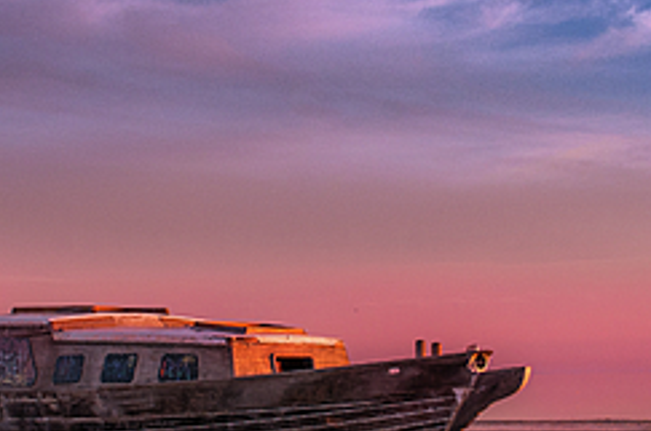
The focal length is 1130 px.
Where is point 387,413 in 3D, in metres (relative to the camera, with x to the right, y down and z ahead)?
(0.60, 1.96, 11.14)

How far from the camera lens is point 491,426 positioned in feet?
212

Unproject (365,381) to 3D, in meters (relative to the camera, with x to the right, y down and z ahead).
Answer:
(0.39, 1.62, 11.01)

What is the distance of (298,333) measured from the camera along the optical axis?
13502 mm

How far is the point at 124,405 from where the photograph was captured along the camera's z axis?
11.6m

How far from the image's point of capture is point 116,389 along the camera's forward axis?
1164 centimetres

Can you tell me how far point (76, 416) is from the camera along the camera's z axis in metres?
11.9

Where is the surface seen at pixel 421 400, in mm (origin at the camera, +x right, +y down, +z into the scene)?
(949, 1839, 11221)

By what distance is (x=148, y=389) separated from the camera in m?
11.4

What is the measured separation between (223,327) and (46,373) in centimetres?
219

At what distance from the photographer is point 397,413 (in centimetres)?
1118

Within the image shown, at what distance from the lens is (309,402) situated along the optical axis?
36.1 ft

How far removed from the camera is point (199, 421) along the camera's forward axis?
11.2 metres
